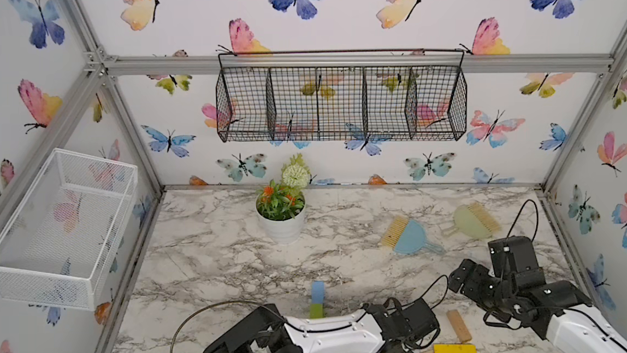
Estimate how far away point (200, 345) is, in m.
0.926
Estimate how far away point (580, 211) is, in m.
1.132
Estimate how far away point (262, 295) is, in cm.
100.5
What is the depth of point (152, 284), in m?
1.024
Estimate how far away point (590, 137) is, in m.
1.089
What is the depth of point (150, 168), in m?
1.195
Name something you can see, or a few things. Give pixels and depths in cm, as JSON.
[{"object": "potted plant white pot", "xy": [281, 206], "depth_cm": 97.6}, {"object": "yellow block", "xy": [442, 350], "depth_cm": 90.8}]
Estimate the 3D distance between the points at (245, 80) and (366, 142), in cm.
37.4
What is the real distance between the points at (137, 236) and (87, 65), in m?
0.469
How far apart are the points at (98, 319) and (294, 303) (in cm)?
47.3
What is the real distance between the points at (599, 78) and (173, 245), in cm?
113.8
